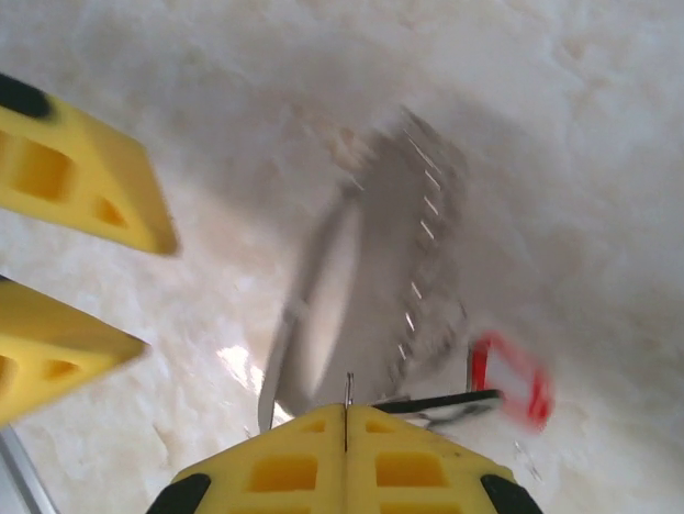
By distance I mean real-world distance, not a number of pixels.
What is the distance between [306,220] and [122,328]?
5.36 inches

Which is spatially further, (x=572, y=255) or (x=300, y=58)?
(x=300, y=58)

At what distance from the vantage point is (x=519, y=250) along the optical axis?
194 millimetres

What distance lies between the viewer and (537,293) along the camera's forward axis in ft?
0.617

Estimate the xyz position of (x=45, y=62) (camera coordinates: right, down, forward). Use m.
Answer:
(-0.235, -0.155, 0.343)

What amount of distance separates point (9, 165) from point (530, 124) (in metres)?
0.199

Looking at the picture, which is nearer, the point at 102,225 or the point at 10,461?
the point at 102,225

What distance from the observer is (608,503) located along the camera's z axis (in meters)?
0.165

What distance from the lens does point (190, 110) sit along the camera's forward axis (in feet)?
0.917

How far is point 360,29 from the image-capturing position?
0.246 m

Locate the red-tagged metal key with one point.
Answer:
(518, 386)

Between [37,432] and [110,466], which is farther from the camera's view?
[37,432]

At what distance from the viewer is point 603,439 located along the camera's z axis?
16.9 cm

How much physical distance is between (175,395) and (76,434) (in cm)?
7.8

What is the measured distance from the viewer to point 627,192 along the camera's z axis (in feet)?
0.602

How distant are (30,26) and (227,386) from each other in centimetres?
35.0

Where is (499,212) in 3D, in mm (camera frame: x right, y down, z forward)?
(73, -21, 200)

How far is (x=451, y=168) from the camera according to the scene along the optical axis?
212 mm
